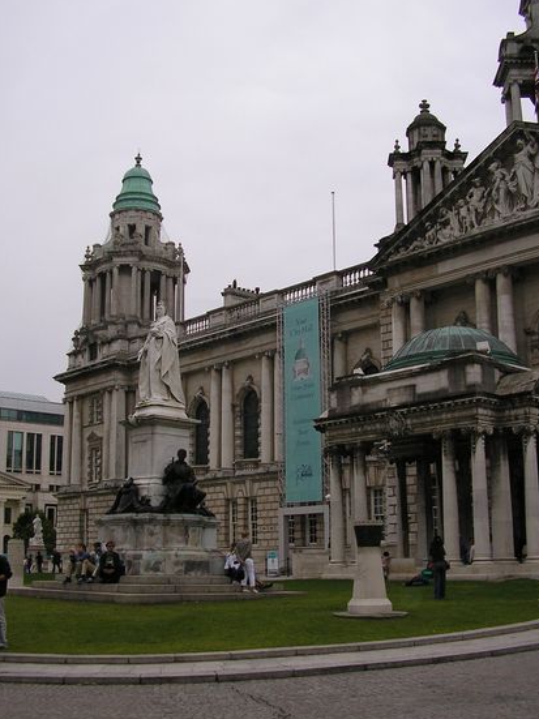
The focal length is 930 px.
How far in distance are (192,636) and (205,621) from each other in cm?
204

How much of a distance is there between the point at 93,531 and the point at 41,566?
28.7 feet

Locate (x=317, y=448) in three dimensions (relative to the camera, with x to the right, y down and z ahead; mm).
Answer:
(2810, 5164, 54308)

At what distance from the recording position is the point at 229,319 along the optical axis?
6795cm

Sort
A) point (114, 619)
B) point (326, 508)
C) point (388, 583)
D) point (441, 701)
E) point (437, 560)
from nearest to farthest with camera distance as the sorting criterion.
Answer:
point (441, 701) → point (114, 619) → point (437, 560) → point (388, 583) → point (326, 508)

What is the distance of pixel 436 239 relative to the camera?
154 feet

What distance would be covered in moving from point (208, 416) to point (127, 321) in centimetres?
1536

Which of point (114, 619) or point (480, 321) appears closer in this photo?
point (114, 619)

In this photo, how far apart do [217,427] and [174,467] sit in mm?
40848

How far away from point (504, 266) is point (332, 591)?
67.8 ft

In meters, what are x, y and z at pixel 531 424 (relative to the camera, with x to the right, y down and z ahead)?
(9.47, 2.36, 33.60)

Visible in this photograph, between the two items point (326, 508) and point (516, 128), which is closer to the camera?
point (516, 128)

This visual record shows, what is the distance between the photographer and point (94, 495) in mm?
76149

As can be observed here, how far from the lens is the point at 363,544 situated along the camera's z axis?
19.8 m

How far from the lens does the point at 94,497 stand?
7634 cm

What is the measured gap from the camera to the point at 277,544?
5977cm

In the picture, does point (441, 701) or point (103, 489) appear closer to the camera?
point (441, 701)

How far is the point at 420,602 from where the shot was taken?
23440 mm

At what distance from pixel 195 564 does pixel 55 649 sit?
1000 centimetres

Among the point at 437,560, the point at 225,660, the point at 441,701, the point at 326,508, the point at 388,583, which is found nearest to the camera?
the point at 441,701

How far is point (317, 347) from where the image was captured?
57031mm

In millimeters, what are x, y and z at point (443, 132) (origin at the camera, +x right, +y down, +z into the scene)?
(10413, -13622, 56003)

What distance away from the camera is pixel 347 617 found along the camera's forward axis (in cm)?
1918
